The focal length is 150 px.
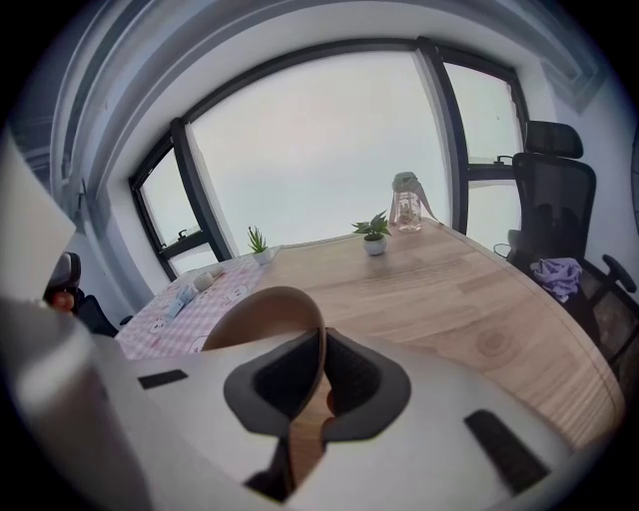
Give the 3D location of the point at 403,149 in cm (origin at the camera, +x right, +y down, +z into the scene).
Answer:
(45.6, -59.4, 67.6)

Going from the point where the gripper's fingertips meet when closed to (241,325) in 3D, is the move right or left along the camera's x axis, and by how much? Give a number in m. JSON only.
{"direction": "left", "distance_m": 0.078}

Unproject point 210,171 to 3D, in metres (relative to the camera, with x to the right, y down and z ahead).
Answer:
(-0.784, -0.594, 0.831)

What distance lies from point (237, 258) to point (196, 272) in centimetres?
30.1

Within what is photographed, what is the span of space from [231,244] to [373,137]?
120.1 cm

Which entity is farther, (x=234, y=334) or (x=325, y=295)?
(x=325, y=295)

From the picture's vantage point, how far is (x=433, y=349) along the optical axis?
139mm

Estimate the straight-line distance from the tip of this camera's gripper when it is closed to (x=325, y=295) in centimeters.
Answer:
18.9

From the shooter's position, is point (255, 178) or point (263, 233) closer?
point (255, 178)

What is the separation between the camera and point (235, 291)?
0.401 metres

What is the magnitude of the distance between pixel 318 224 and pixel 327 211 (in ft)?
0.336

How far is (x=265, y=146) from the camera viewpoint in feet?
2.440

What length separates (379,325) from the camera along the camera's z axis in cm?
19.9

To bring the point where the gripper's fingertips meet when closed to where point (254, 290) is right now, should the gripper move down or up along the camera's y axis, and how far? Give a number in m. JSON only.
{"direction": "down", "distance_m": 0.043}

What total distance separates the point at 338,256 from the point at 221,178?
3.297 ft

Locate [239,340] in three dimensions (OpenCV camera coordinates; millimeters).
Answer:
(-87, 90, 134)

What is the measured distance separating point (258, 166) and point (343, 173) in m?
0.520

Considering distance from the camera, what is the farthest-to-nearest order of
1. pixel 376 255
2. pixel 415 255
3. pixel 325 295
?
1. pixel 376 255
2. pixel 415 255
3. pixel 325 295

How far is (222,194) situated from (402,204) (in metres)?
1.101

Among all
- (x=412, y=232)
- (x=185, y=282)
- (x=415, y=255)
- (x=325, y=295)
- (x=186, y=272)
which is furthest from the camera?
(x=186, y=272)

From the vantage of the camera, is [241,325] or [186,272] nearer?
[241,325]

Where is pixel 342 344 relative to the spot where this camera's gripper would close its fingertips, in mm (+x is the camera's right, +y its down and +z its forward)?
(20, 1, -23)

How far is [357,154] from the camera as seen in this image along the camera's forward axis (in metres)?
0.721

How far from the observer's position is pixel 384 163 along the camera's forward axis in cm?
72.5

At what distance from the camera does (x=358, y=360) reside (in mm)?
70

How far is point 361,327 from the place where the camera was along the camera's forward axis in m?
0.205

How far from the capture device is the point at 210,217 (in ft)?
3.016
